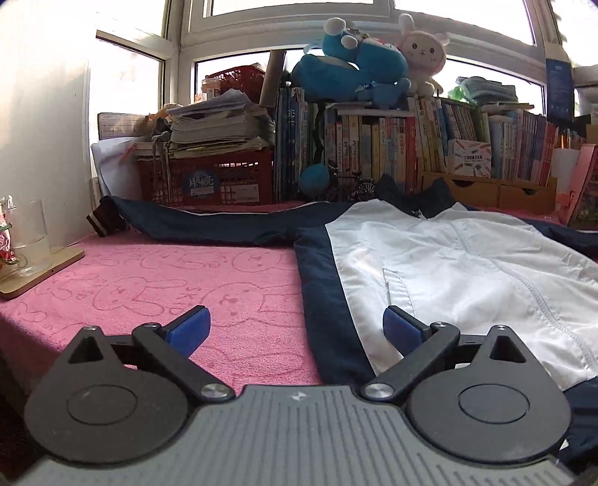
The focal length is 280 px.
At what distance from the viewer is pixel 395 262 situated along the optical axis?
0.279m

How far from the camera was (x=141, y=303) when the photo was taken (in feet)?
0.763

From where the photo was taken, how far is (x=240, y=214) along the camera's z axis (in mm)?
531

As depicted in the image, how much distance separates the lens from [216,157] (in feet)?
2.067

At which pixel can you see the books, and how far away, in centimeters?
[373, 146], 66.3 centimeters

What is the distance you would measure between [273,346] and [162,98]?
915 millimetres

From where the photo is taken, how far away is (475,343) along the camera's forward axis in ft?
0.265

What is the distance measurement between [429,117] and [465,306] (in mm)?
627

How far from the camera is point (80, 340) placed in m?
0.070

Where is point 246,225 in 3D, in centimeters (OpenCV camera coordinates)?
(-8.3, -2.6, 44.5)

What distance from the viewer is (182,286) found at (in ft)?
0.880

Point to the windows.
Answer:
[299, 7]

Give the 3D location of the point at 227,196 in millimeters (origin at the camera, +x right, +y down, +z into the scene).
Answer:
(-172, -111, 661)

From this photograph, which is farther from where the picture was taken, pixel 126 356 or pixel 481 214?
pixel 481 214

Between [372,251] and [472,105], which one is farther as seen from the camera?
[472,105]

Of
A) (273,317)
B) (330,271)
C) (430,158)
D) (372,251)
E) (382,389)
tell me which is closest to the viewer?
(382,389)

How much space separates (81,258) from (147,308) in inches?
9.35

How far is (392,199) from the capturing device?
0.545 meters

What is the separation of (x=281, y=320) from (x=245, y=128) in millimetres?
469
